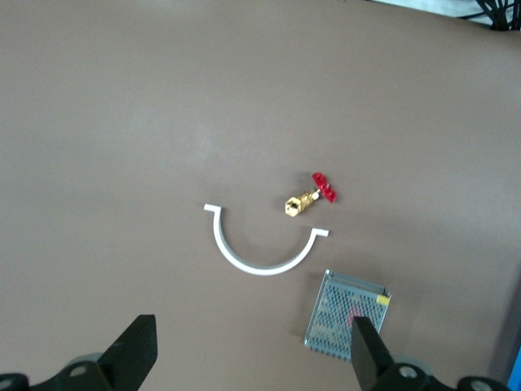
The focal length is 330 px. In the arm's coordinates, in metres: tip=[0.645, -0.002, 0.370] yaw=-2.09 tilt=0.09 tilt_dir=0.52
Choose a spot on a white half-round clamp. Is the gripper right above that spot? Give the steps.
White half-round clamp: pixel (257, 269)
Going straight down, the gripper lands at: (287, 237)
Error right in the picture ≈ -0.046 m
Error up in the picture ≈ -0.049 m
Picture right, in the arm's axes = (cos(yaw), sin(yaw)) = (cos(-2.09), sin(-2.09)) = (-0.496, -0.868)
Picture up, in the arm's axes = (-sin(yaw), cos(yaw)) = (0.868, -0.496)
Move = error right × picture right + error up × picture up = -0.046 × (-0.496, -0.868) + (-0.049) × (0.868, -0.496) = (-0.020, 0.064) m
Target = tip + move = (0.645, -0.002) + (-0.020, 0.064) = (0.625, 0.062) m
Length of the move = √((-0.020)² + 0.064²) = 0.067 m
Lined up (within 0.02 m)? 0.067 ≥ 0.02, so no
